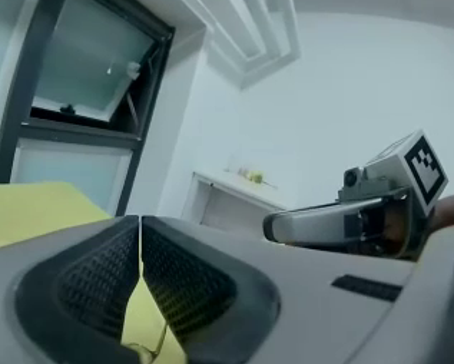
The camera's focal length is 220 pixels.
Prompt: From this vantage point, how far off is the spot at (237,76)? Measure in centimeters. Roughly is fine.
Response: Close to 198 cm.

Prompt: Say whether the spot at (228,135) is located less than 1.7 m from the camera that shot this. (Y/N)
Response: N

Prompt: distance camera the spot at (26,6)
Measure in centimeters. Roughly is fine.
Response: 43 cm.

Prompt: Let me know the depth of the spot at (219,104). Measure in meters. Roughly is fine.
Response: Estimated at 1.77 m.

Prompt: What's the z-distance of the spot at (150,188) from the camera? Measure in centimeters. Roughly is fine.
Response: Depth: 142 cm.

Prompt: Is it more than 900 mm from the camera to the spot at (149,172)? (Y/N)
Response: Y

